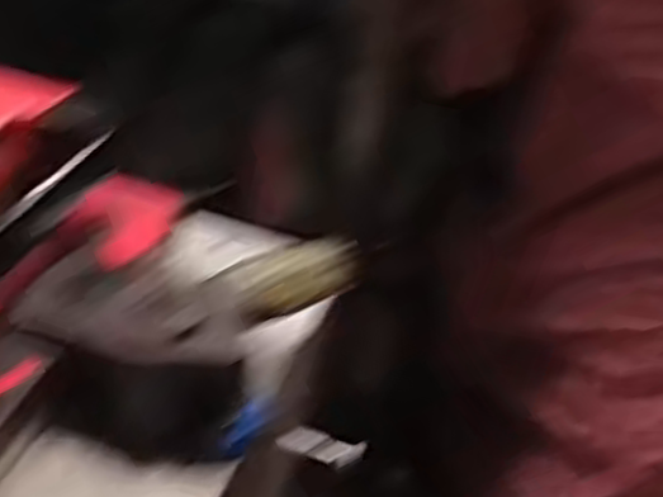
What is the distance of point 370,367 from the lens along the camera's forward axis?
1.152 meters

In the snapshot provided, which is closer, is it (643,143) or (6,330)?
(6,330)

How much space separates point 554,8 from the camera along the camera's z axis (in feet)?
2.268

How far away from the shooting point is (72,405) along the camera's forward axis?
1.560ft

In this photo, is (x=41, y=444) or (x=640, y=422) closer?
(x=41, y=444)

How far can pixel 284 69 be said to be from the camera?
0.823 metres

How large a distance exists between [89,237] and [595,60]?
1.109ft

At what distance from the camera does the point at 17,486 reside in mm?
435

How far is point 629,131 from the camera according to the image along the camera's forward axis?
668 millimetres

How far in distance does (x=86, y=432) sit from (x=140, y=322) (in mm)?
63

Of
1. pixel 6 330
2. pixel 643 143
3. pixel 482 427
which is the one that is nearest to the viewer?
pixel 6 330

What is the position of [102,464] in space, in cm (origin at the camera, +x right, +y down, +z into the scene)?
(-11.1, 10.5, 46.8)

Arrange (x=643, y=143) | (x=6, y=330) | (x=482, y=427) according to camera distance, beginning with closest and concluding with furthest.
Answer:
(x=6, y=330) → (x=643, y=143) → (x=482, y=427)

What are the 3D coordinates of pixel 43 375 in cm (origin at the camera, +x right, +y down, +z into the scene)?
(-13.8, 6.2, 46.3)

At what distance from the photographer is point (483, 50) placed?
2.311 ft

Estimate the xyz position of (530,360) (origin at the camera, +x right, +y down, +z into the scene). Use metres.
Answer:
(0.131, 0.079, 0.755)

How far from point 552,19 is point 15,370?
0.429 meters

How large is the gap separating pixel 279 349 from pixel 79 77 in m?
0.338

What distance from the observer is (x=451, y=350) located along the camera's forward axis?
0.820 metres

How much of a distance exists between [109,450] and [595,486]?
0.357 m

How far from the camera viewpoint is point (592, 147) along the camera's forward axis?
2.304 feet

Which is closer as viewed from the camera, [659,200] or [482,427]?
[659,200]

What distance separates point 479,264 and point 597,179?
0.097 m
